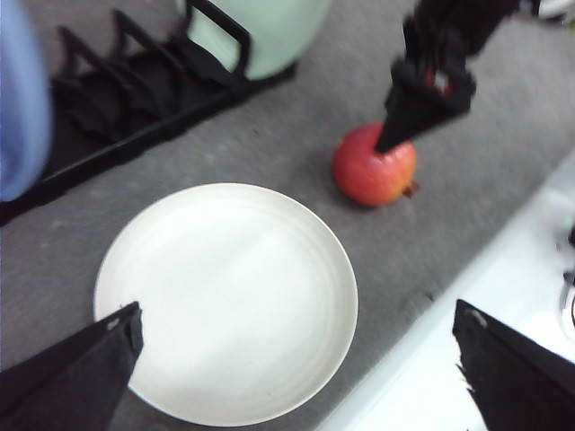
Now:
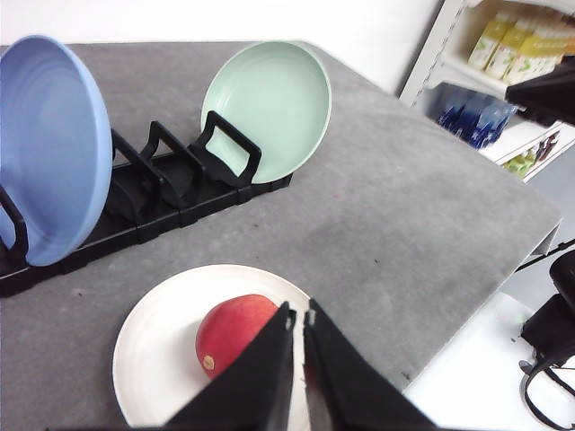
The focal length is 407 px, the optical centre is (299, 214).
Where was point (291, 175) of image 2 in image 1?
[296, 64]
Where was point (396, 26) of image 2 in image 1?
out of view
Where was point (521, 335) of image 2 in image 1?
[568, 239]
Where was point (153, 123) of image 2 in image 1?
[117, 14]
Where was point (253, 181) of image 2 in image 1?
[248, 77]
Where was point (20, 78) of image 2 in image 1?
out of view
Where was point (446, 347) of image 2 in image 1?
[476, 259]
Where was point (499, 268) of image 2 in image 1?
[548, 159]
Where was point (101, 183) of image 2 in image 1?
[34, 104]
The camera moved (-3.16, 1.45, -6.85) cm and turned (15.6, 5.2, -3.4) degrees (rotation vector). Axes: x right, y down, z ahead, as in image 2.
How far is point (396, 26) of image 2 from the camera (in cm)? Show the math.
Same point in image 1: out of view, so can't triangulate
Depth by eye ~ 150.5 cm
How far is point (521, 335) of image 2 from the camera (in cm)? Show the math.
Same point in image 1: (568, 239)
Lens distortion: small
With the camera's turn undone = (568, 239) rotated by (-15.6, -5.2, 3.4) degrees = (526, 366)
Parallax in y = 366 - 335 = 31 px
Pixels from centre = 366 - 214 = 152 px
Depth = (focal length * move down - pixels from centre * move ahead) / parallax = (407 * 1.45 - 152 * (-6.85)) / 31 = (590.15 - (-1041.2)) / 31 = 1631.35 / 31 = 52.6 cm
